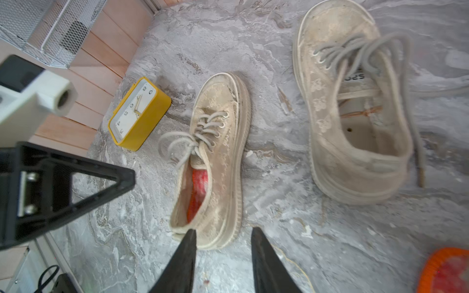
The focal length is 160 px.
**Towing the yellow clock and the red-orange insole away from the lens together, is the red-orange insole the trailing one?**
yes

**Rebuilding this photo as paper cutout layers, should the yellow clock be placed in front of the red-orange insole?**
no

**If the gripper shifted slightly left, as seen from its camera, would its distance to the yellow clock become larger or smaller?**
smaller

